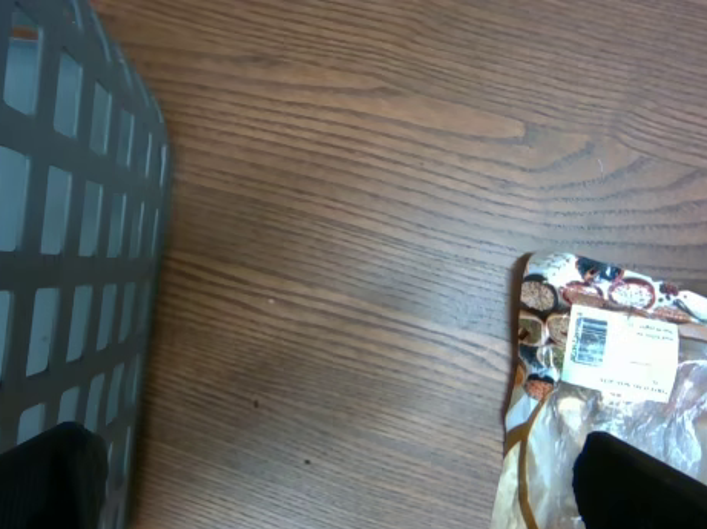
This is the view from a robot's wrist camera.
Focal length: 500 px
How far ahead of your fingertips is the grey basket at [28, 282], counting only the way the gripper faces, in cm? No need to be exact. Spell it out. Answer: six centimetres
Which way is the grey basket from the fingertips, left or right, and how far, in cm? No need to be exact. Spell it out. Answer: nine centimetres to the left
